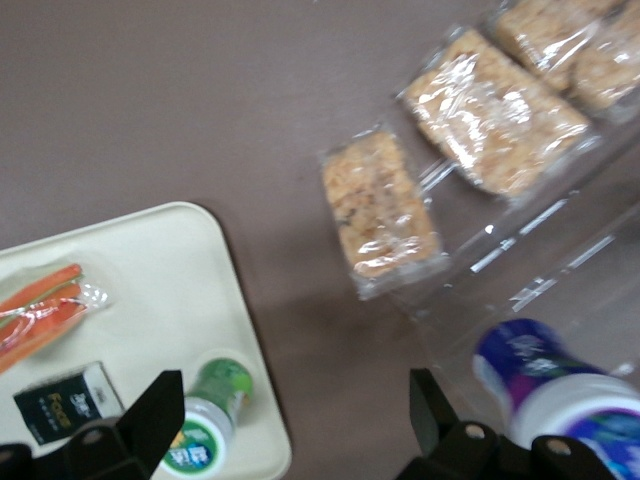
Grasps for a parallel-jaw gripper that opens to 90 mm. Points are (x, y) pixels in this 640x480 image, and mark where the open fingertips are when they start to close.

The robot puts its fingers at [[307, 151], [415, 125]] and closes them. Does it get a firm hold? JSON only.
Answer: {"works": false, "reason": "slips"}

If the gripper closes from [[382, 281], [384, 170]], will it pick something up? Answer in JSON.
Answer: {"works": false, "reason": "slips"}

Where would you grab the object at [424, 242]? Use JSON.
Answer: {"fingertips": [[322, 225], [434, 186]]}

